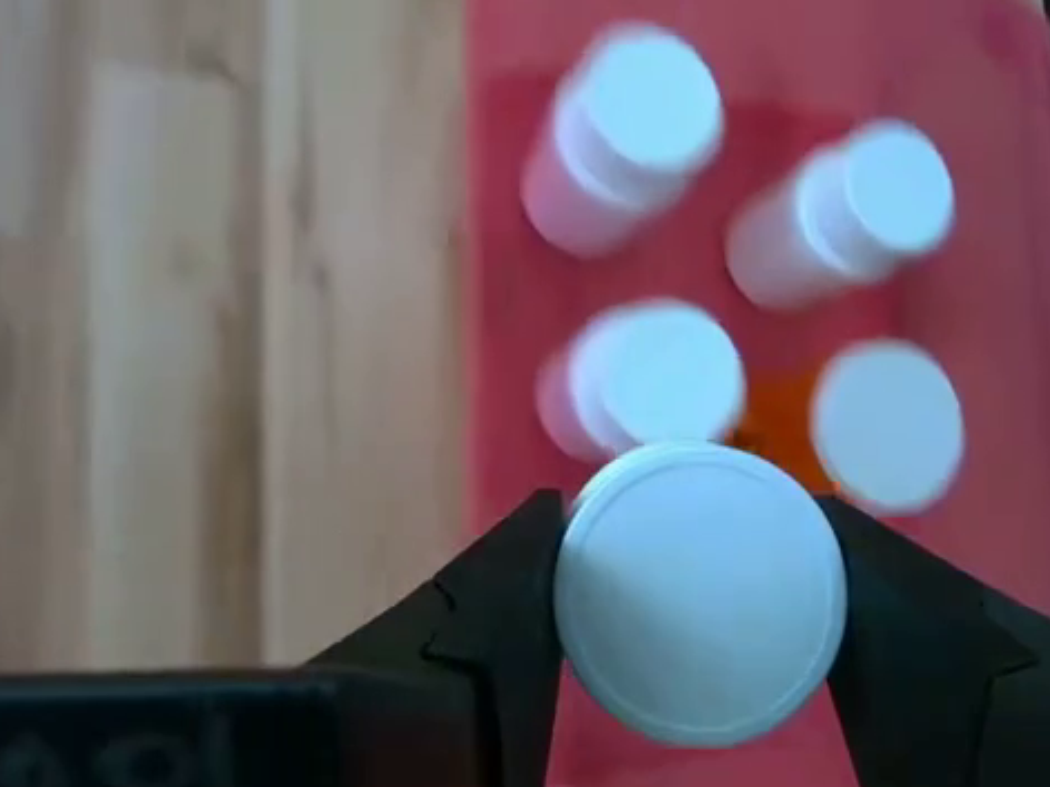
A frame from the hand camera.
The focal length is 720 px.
Question: Would you mind estimating how wide the white cap is? In inches, please.
Answer: Something like 1.4 in.

Question: please estimate depth for the white cap
In inches, please.
Answer: Around 3.3 in.

